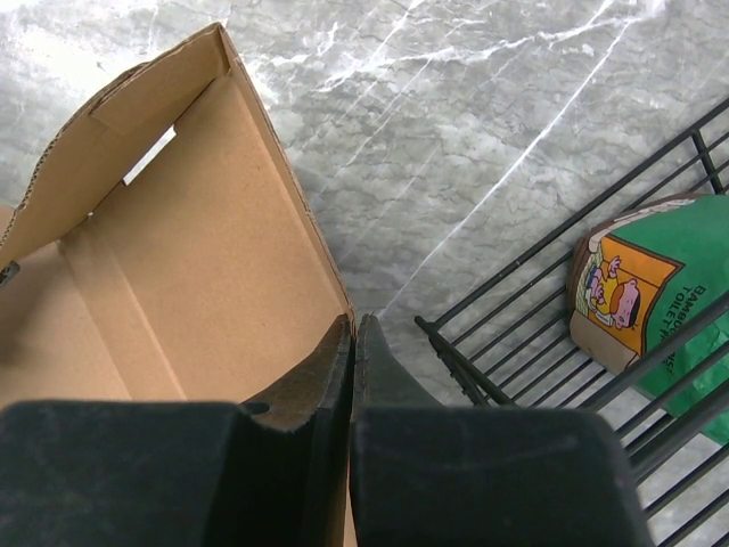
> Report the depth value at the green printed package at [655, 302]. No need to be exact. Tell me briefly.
Around 20 centimetres.
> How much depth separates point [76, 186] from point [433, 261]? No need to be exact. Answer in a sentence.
That's about 11 centimetres.
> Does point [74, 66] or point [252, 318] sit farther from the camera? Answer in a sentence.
I think point [74, 66].
